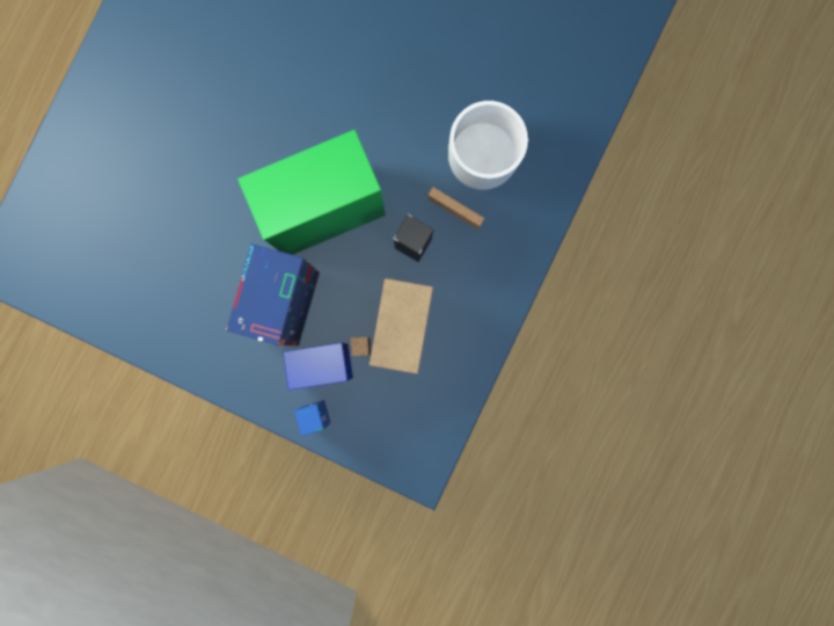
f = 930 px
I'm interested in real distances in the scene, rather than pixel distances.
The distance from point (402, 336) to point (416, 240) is 11.1 centimeters.
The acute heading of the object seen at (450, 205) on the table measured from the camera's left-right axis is 31°.
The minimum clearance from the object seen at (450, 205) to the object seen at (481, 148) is 2.8 centimeters.
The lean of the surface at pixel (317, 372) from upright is 90°.
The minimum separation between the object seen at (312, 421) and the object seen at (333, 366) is 2.1 centimeters.
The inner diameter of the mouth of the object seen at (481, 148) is 8.1 centimeters.
